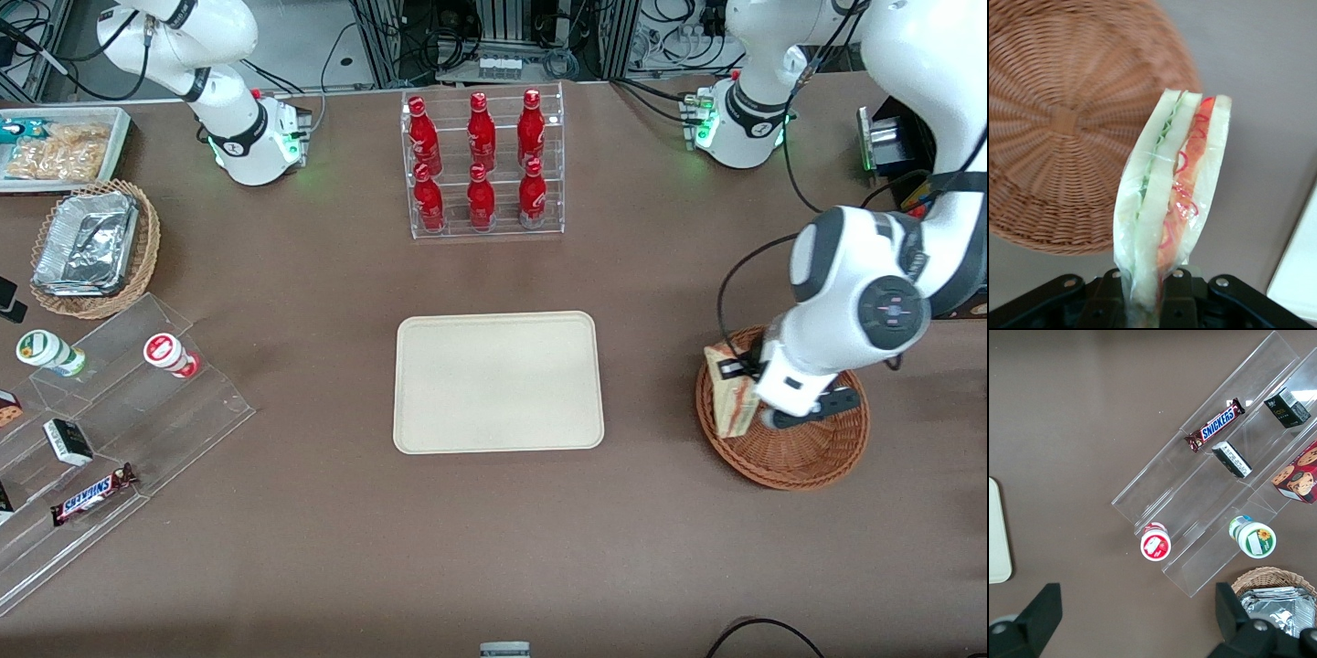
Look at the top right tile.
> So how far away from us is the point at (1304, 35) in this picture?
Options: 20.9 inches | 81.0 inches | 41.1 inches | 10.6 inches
10.6 inches
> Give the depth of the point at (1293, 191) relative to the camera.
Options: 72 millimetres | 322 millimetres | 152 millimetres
322 millimetres
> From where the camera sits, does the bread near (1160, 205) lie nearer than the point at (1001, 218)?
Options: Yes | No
Yes
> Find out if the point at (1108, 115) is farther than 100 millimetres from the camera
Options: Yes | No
Yes
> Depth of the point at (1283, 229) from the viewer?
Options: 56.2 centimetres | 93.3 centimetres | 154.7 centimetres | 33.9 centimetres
33.9 centimetres
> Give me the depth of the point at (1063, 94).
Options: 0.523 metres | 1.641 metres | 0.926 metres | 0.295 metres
0.295 metres
